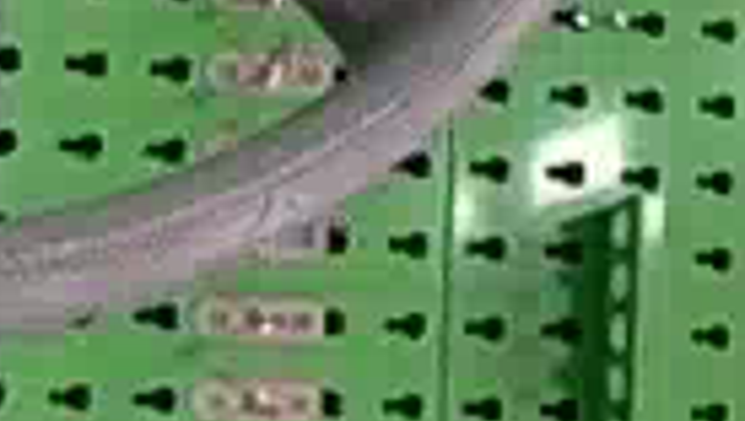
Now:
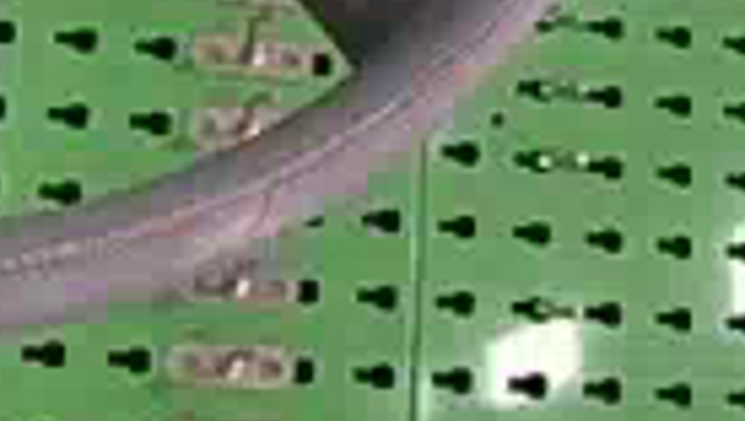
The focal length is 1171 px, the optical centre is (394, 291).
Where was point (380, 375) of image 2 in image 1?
hidden
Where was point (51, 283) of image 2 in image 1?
moved
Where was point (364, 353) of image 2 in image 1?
hidden
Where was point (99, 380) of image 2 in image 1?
[140, 89]
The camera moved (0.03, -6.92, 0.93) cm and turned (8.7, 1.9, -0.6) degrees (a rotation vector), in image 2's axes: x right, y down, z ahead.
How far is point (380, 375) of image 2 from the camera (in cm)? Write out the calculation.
Match in image 1: hidden, so can't triangulate
Depth ≈ 73.7 cm
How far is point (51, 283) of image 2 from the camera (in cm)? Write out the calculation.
Match in image 1: it moved, so can't triangulate
Depth ≈ 14.3 cm
